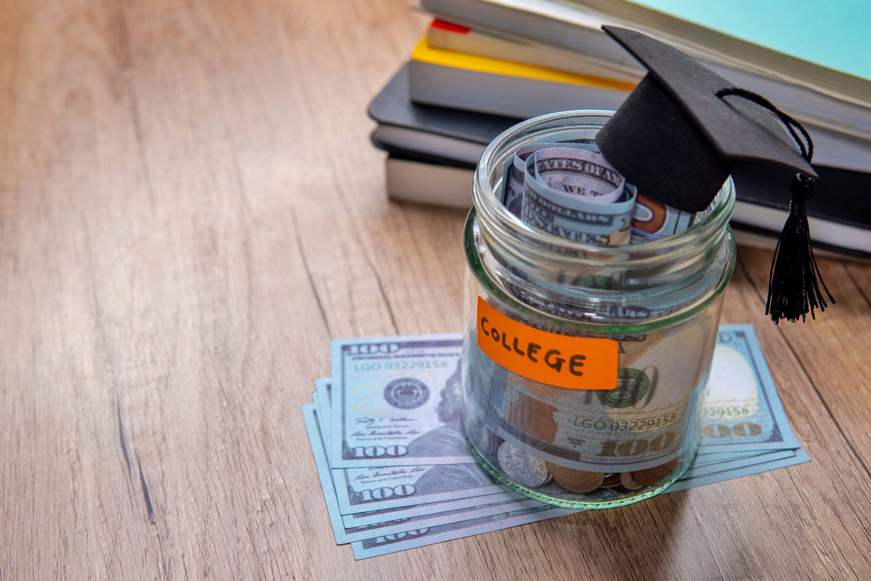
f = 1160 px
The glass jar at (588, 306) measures 3.2 in across.
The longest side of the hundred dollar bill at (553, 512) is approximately 6.1 in.
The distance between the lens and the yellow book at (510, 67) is 19.0 in.
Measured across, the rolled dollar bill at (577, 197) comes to 1.4 in.
